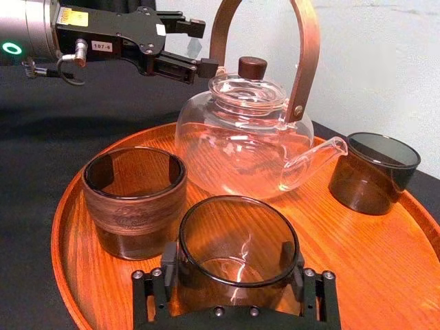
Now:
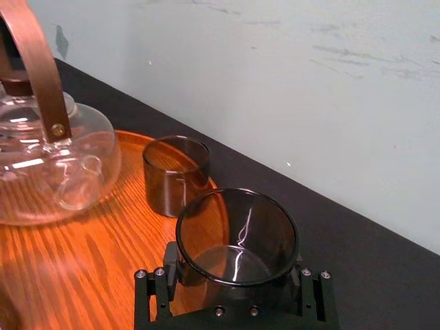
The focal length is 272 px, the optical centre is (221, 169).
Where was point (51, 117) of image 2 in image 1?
[298, 98]
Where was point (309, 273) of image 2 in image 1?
on the gripper
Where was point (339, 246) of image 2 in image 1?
out of view
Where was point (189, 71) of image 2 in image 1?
[346, 75]
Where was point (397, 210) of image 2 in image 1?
out of view
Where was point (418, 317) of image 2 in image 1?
out of view
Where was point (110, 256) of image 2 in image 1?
[319, 241]
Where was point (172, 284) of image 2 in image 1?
on the gripper
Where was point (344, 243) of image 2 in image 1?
out of view
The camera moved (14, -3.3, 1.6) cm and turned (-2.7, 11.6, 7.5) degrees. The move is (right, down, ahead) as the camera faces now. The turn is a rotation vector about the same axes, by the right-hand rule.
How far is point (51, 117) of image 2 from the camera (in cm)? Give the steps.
In image 1: (298, 98)
Lens distortion: small
Without the rotation = (298, 98) rotated by (2.7, -11.6, -7.5) degrees = (231, 81)
Shift in x = 231 - 51 = 180 px
Pixels from centre = 231 - 221 = 10 px
Depth = (focal length * move right - pixels from centre * move ahead) / shift = (272 * 14 - 10 * 1.6) / 180 = (3808 - 16) / 180 = 3792 / 180 = 21.1 cm
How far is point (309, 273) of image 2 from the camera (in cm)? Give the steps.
In image 1: it moves with the camera, so can't triangulate
Depth by eye: about 15.2 cm
